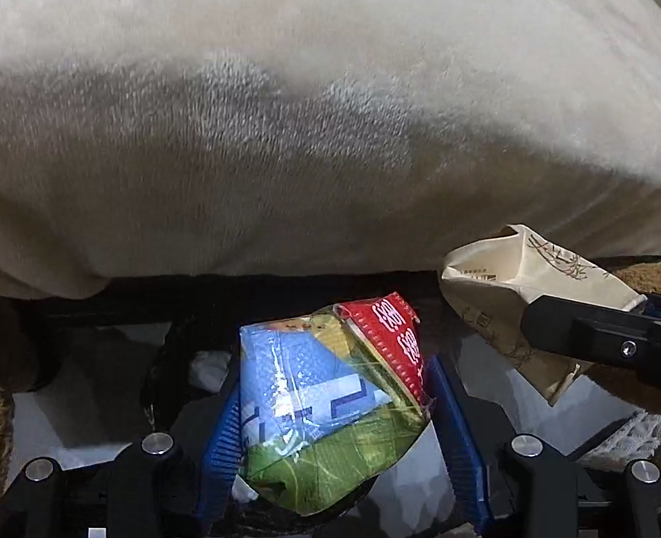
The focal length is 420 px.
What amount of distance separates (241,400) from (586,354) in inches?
4.16

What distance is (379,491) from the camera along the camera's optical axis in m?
0.520

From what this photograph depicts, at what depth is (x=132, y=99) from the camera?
100 mm

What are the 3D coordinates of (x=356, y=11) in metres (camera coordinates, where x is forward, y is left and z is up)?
(0.120, -0.008, 0.086)

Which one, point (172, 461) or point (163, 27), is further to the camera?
point (163, 27)

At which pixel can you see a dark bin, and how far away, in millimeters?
[182,370], 402 millimeters

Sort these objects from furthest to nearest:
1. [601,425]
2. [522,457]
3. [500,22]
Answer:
1. [601,425]
2. [500,22]
3. [522,457]

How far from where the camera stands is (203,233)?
171mm

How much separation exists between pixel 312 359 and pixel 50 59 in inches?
4.19

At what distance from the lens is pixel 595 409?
70.0 centimetres

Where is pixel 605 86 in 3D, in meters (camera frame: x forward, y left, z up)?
(0.190, -0.162, 0.107)

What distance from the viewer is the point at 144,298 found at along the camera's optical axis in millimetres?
436

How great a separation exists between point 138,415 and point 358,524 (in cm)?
32.2

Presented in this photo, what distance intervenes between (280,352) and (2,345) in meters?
0.347

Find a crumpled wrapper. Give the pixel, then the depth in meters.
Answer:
(323,405), 0.094 meters

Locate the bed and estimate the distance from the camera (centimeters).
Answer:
(243,45), 10.5 centimeters

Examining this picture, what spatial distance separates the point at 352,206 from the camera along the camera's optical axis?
0.570 ft

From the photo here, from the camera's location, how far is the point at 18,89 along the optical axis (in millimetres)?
82

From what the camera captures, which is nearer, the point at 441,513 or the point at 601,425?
the point at 441,513

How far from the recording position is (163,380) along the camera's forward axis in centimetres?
35.1
